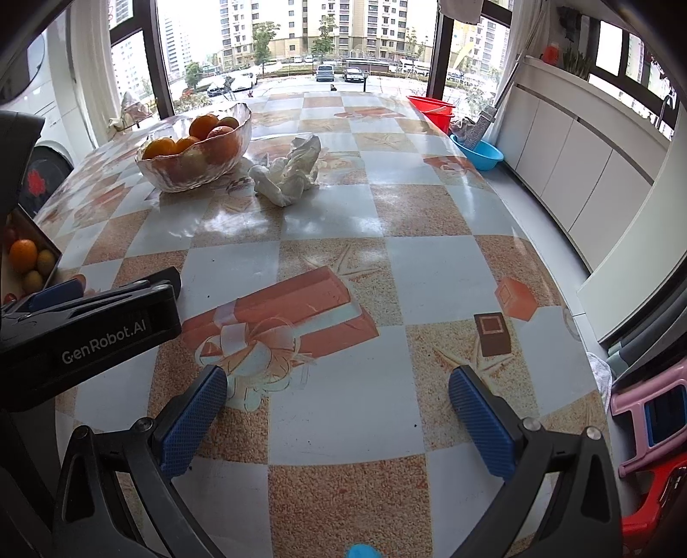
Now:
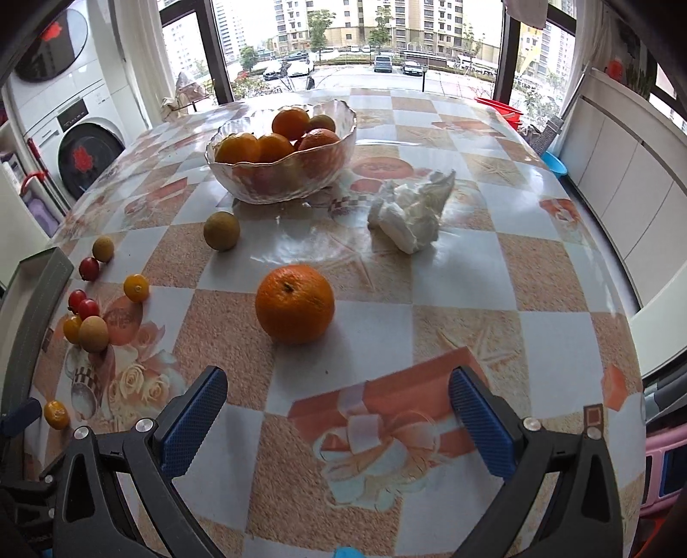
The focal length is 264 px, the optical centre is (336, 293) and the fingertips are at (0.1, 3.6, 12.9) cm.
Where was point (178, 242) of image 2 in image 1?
[114, 229]
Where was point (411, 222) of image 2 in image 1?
[282, 182]
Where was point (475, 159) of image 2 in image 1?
[366, 135]
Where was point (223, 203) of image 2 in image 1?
[150, 197]
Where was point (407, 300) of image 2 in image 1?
[276, 238]
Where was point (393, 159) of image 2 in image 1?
[287, 145]
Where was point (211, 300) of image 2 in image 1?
[134, 263]
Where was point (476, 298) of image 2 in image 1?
[340, 230]
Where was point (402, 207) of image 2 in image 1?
[274, 171]
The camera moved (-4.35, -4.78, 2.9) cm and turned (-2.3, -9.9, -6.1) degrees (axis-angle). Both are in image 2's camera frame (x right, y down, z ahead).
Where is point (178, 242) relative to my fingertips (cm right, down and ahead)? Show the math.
Match in image 1: (114, 229)
Lens distortion: too large to triangulate
Depth by eye ≈ 18.1 cm
Right of the camera ≈ -12.6 cm
Down from the camera ≈ -4.1 cm
From the fingertips = (right, down, depth) − fingertips = (-12.6, -4.1, 18.1) − (0.1, 3.6, 12.9) = (-12.7, -7.7, 5.2) cm
Would closing now pinch that exact spot? no
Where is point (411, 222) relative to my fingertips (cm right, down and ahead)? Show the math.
Match in image 1: (282, 182)
Lens distortion: too large to triangulate
Depth by eye ≈ 14.4 cm
Right of the camera ≈ 4.3 cm
Down from the camera ≈ -4.1 cm
From the fingertips = (right, down, depth) − fingertips = (4.3, -4.1, 14.4) − (0.1, 3.6, 12.9) = (4.2, -7.7, 1.5) cm
Would closing now pinch that exact spot? no
